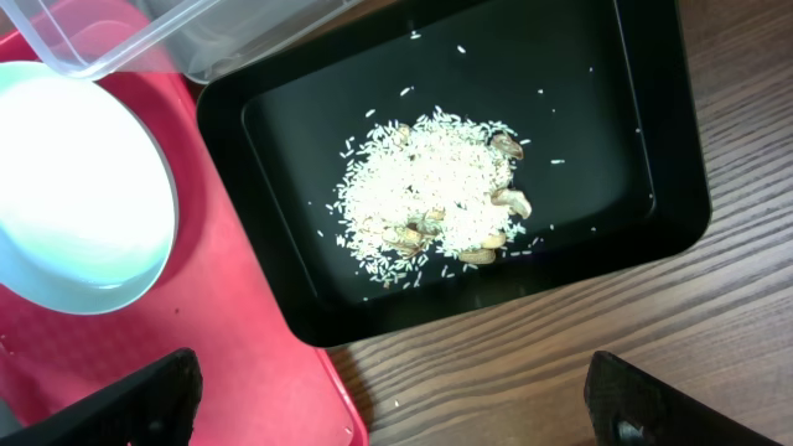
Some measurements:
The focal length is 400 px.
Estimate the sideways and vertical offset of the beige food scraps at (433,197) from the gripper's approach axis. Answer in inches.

1.0 in right, then 1.1 in down

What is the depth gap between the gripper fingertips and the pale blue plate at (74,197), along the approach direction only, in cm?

approximately 21.0 cm

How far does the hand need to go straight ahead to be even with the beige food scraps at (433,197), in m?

approximately 0.184 m

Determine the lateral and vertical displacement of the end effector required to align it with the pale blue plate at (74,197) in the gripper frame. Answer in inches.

9.6 in left, then 1.5 in down

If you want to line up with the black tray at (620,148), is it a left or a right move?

right

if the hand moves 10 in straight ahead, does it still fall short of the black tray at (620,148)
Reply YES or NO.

NO

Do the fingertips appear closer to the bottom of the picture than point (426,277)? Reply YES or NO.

YES

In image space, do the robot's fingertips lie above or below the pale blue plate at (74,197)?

below

